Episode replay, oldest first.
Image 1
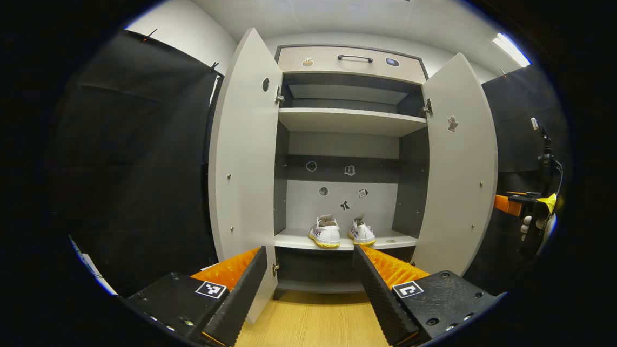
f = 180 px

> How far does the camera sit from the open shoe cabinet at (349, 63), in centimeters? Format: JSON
{"result_cm": 44.2}
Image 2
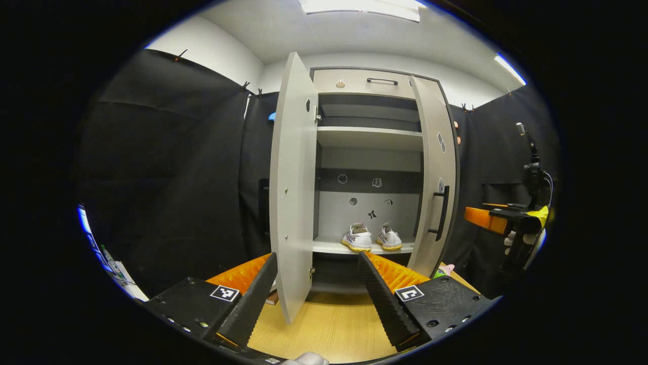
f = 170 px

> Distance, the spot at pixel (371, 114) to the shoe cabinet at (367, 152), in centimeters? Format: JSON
{"result_cm": 20.8}
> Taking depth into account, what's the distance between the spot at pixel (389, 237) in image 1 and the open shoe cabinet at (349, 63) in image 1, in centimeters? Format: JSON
{"result_cm": 68.5}
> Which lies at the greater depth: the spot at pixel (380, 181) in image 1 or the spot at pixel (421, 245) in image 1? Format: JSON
{"result": "spot at pixel (380, 181) in image 1"}
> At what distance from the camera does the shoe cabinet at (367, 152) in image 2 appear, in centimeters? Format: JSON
{"result_cm": 71.7}
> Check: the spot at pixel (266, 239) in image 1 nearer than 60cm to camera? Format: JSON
{"result": true}
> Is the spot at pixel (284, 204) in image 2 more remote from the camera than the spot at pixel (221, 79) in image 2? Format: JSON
{"result": false}
